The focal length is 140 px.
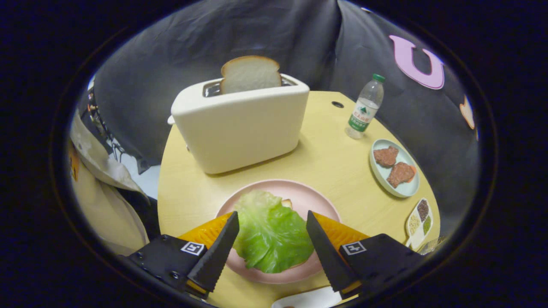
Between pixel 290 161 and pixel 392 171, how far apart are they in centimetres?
27.2

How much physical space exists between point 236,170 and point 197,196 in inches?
3.91

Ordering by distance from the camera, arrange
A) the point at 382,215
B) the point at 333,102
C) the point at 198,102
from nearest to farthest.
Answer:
1. the point at 198,102
2. the point at 382,215
3. the point at 333,102

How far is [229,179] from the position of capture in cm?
25.4

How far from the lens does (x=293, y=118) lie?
0.218 m

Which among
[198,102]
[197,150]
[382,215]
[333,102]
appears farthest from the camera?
[333,102]

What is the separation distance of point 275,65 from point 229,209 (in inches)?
10.22

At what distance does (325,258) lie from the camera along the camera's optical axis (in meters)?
0.071

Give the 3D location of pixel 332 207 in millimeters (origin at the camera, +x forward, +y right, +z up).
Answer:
(195, 86, -85)

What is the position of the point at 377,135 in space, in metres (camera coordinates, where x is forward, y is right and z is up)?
(0.392, 0.347, 0.095)

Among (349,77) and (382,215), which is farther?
(349,77)

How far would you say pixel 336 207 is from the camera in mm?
234

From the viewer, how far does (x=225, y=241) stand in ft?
0.299

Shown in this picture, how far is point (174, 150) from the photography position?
28.6 centimetres

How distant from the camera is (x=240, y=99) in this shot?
0.150 meters

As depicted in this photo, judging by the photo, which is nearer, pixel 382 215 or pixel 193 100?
pixel 193 100

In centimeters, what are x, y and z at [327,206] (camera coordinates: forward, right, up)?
(20.2, 7.9, -8.6)

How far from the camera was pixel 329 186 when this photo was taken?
26.3 cm

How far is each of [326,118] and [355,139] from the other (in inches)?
4.90

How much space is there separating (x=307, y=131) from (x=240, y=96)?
244mm

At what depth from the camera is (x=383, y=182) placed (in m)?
0.244

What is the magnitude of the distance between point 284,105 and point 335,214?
8.01 inches

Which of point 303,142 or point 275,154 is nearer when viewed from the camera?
point 275,154
